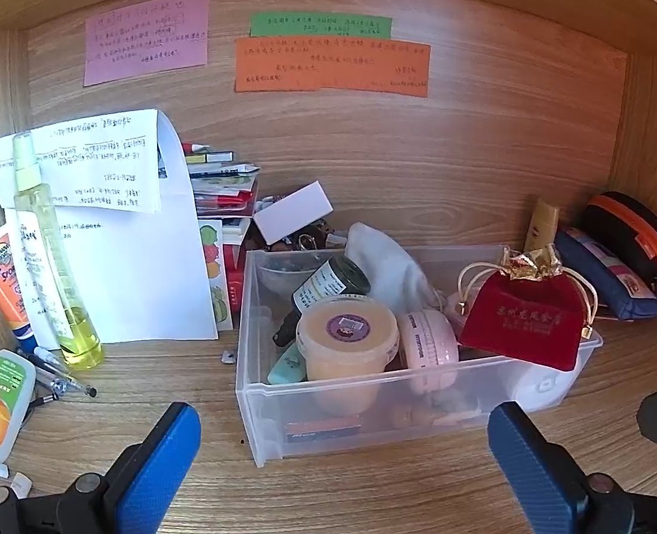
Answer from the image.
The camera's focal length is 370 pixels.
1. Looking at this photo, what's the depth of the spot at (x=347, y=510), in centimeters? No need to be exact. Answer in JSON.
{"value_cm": 19}
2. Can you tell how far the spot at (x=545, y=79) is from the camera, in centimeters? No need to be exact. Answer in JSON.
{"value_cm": 37}
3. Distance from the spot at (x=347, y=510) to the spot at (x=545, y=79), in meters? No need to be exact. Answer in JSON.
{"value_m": 0.51}
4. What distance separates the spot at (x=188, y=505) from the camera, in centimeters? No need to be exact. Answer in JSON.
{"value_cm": 18}
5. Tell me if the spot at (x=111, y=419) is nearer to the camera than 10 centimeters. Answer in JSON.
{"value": false}
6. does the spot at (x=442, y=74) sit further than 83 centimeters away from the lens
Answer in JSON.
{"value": false}
